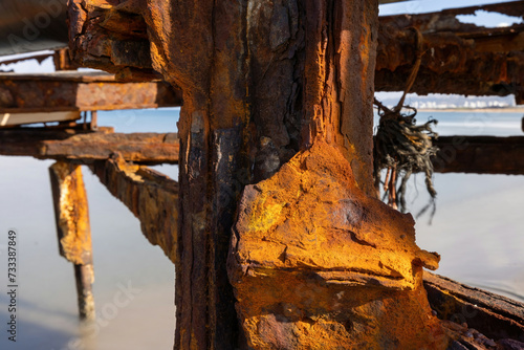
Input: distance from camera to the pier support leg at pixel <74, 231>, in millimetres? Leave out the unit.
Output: 3788
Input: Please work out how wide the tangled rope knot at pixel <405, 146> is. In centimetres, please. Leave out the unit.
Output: 16.8
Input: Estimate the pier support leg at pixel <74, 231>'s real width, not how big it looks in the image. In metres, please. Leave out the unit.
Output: 0.162
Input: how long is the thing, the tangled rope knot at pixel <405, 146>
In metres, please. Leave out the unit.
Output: 0.505
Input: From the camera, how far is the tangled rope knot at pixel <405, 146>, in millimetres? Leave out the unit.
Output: 2072
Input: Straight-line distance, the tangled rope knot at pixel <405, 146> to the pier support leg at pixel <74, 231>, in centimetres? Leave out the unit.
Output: 220.8
